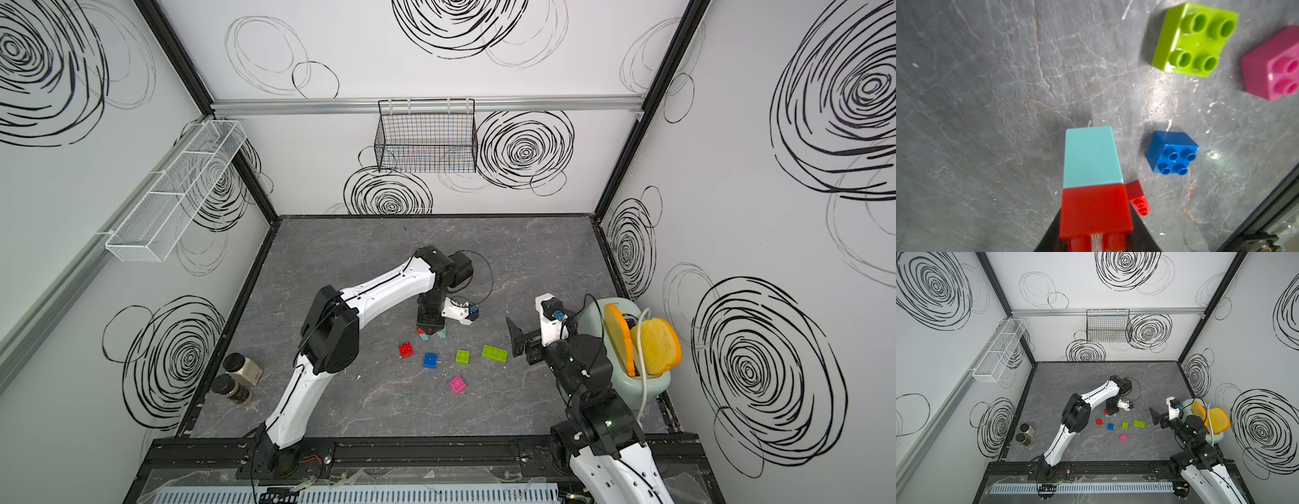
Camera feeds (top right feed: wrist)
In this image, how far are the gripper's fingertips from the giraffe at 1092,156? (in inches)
approx 1.4 inches
